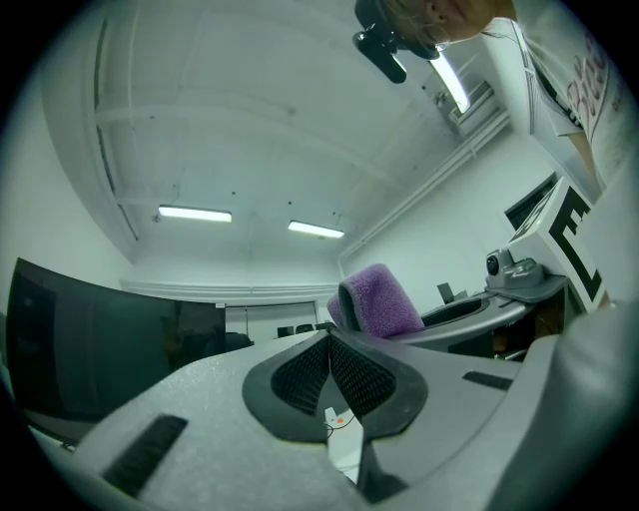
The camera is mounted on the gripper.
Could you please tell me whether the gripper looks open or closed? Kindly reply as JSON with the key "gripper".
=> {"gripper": "closed"}
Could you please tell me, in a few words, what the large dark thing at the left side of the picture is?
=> A large black screen
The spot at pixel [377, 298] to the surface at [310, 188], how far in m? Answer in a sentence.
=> distance from the spot at pixel [377, 298] to the surface at [310, 188] is roughly 2.90 metres
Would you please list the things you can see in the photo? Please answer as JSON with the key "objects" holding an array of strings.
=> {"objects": ["gripper", "purple cloth", "large black screen", "ceiling lights", "person wearing a dark device on the head", "white box with black markings", "grey device on the right"]}
